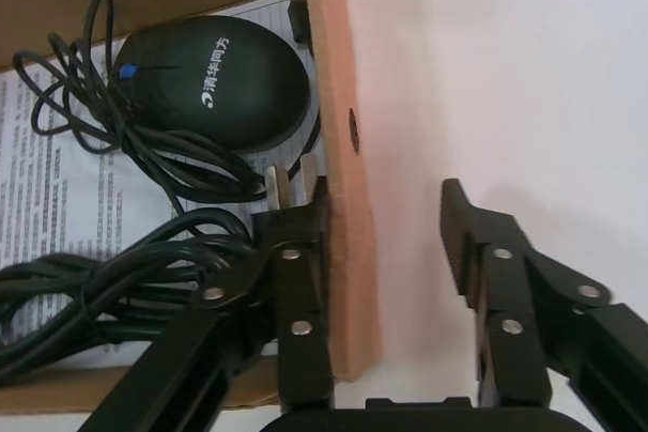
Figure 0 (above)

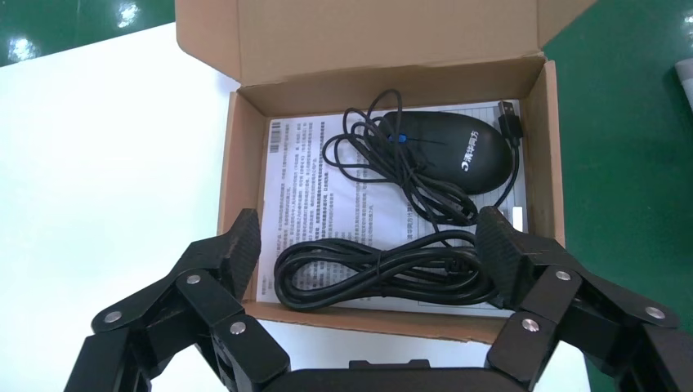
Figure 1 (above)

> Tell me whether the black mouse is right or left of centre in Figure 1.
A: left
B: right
B
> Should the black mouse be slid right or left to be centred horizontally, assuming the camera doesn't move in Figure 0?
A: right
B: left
A
